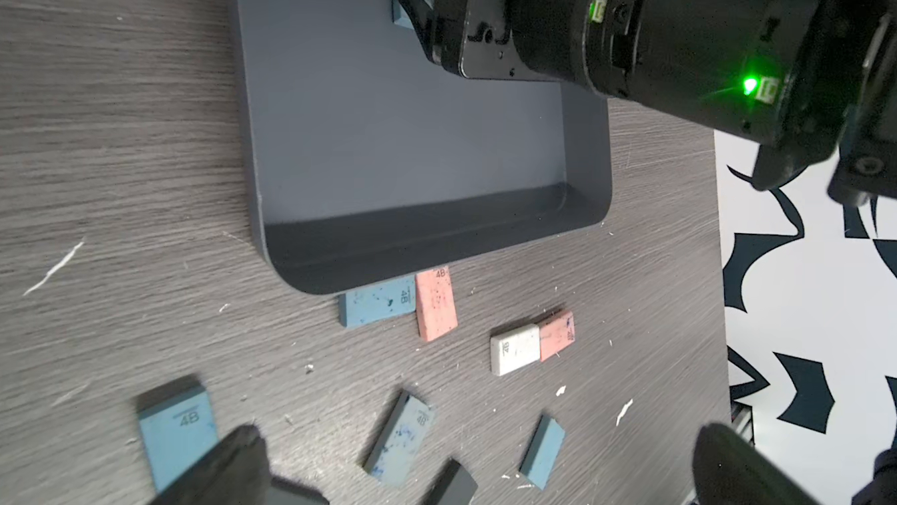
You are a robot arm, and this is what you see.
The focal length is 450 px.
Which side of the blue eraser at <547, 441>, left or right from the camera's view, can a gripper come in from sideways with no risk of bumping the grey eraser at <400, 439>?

right

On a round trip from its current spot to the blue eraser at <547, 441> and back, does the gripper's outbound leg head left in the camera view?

no

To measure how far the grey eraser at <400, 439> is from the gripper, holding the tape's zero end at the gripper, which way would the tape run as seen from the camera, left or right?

left

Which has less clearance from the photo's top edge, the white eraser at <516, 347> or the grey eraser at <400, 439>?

the white eraser

